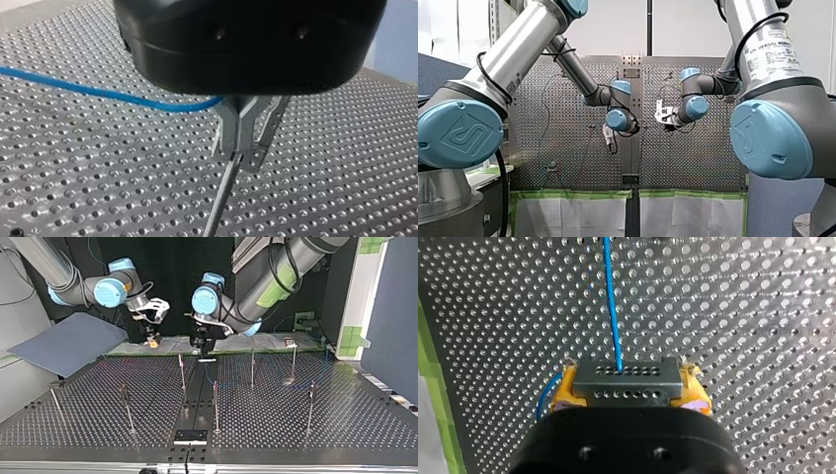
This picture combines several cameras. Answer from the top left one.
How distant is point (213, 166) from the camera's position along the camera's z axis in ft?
1.294

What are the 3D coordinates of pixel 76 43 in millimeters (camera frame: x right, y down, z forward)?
(-198, -112, 558)

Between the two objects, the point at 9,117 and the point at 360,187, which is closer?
the point at 9,117

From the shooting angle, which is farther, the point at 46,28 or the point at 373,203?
the point at 46,28

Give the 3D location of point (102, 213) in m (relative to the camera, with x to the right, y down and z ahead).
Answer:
(-0.087, 0.077, 0.306)

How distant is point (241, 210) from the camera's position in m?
0.347

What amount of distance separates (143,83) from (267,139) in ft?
1.054

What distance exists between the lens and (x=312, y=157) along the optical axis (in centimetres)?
45.6

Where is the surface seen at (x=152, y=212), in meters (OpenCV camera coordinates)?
(-0.048, 0.080, 0.320)

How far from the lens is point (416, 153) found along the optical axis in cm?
53.1

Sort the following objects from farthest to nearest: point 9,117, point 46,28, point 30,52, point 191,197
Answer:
point 46,28
point 30,52
point 9,117
point 191,197

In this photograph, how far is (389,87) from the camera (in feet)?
2.436

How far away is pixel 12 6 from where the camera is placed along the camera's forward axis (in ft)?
4.744

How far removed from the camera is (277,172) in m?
0.415

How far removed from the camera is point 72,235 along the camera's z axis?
0.920 ft

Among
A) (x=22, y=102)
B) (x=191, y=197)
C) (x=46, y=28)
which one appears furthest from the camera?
(x=46, y=28)

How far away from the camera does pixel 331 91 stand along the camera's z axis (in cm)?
65.0

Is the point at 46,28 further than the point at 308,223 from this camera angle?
Yes

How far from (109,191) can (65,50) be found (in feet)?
0.929

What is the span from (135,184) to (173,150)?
69 millimetres

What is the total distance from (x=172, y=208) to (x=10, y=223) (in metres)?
0.126

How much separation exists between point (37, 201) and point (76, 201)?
0.030 metres

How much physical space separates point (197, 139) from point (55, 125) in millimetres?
151
